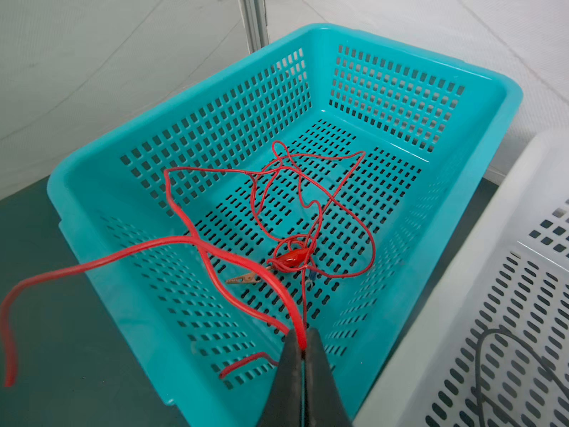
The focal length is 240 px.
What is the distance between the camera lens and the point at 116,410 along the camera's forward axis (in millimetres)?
203

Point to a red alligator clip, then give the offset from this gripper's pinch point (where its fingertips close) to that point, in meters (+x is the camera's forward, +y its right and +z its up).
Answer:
(293, 258), offset (0.139, 0.003, 0.007)

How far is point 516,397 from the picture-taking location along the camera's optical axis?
6.65 inches

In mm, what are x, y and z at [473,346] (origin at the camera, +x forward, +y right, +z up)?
(189, 157, -103)

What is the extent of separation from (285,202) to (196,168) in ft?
0.350

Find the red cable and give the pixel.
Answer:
[298,325]

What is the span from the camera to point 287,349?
82 millimetres

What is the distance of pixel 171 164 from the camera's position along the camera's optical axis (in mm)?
258

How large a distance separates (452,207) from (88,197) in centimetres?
26.8

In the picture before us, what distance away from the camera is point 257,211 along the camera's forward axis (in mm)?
287

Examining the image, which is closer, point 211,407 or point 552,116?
point 211,407

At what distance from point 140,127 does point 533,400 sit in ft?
1.239

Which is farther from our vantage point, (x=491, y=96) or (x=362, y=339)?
(x=491, y=96)

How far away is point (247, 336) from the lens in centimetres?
19.5

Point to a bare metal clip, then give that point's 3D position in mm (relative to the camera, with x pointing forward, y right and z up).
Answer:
[245, 278], at (239, -37, -59)

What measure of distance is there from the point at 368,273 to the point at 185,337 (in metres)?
0.159

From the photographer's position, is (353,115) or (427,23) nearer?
(427,23)

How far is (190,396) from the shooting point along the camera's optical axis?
0.111m

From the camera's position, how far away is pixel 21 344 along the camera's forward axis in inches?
9.40

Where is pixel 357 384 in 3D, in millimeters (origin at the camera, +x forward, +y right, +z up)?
(105, 32, -70)
